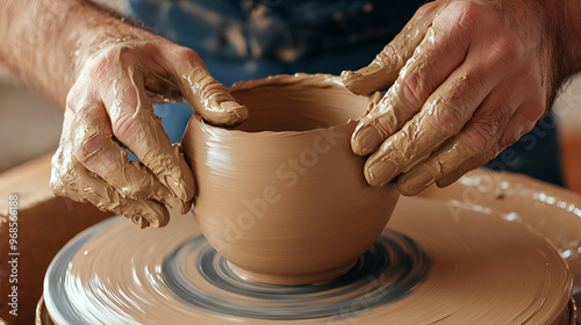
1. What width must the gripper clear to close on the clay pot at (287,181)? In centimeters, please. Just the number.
11.5
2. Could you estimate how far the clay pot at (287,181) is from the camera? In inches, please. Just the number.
21.4
